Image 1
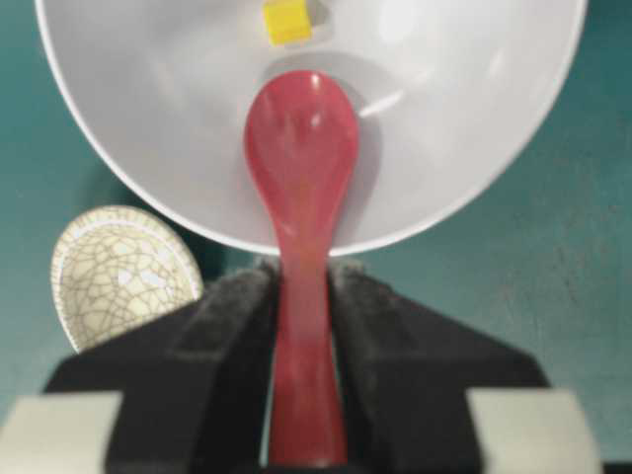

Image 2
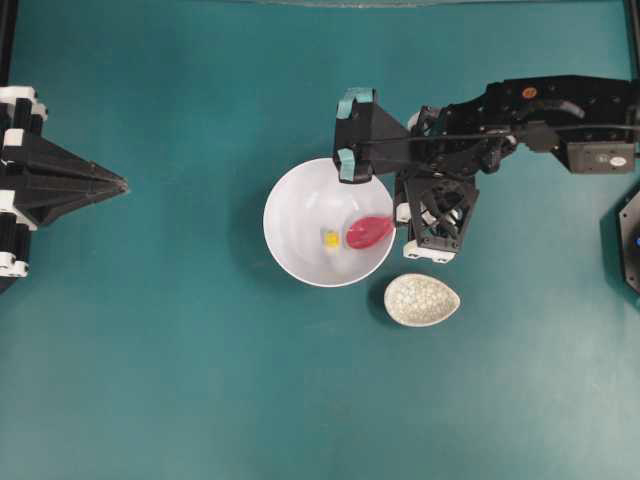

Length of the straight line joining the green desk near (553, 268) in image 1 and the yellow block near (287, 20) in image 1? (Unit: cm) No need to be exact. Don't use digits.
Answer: Fourteen centimetres
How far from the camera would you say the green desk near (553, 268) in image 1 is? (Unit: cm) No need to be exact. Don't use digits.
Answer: Twenty-five centimetres
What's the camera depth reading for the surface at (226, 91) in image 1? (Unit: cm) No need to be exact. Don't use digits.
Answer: Twenty-three centimetres
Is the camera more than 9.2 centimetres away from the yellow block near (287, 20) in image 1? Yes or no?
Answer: Yes
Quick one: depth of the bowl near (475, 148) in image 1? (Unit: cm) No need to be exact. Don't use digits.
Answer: Nineteen centimetres
